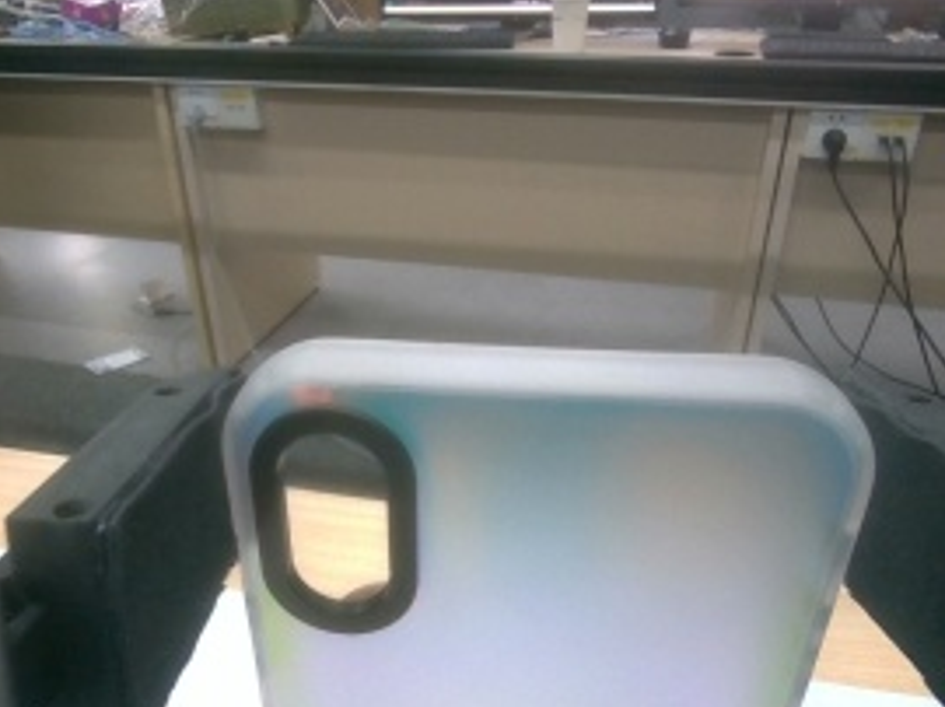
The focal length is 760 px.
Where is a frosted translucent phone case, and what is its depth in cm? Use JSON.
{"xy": [642, 484], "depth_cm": 7.8}
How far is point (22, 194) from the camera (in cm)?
171.9
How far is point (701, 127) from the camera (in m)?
1.349
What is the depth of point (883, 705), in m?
0.292
